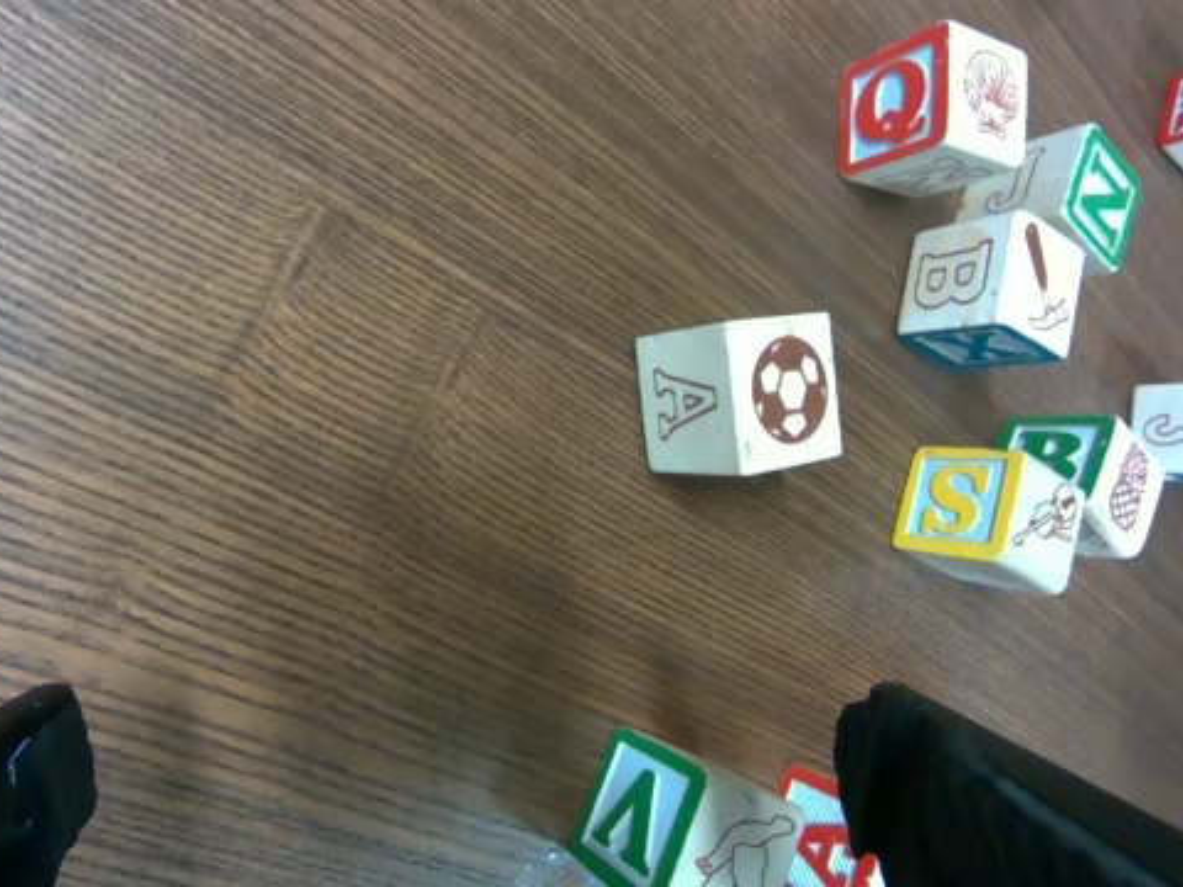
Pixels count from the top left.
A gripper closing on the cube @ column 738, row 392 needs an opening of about 4 centimeters.
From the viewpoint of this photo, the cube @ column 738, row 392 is 15 centimeters away.
